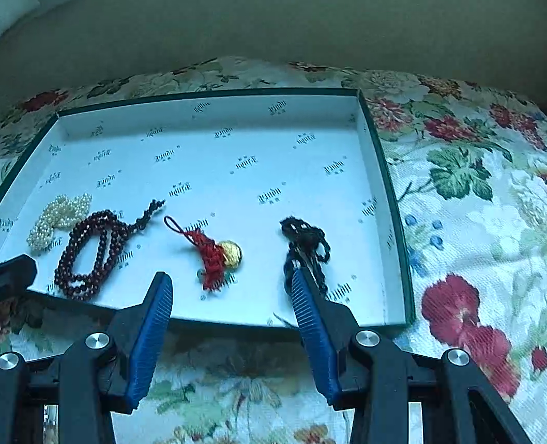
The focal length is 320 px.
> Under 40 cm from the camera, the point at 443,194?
Yes.
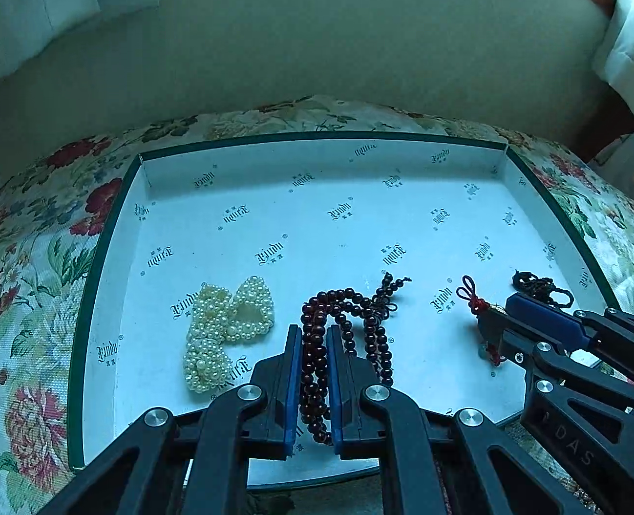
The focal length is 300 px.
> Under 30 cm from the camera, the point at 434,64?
No.
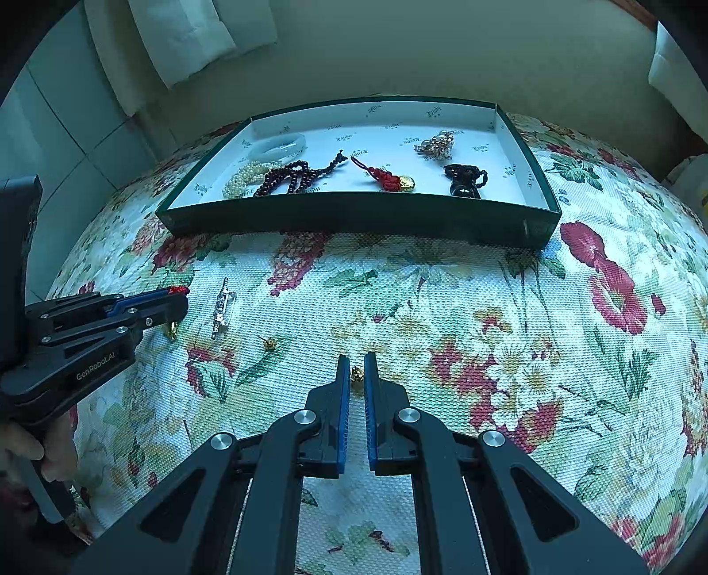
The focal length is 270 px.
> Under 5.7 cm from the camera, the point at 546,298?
No.
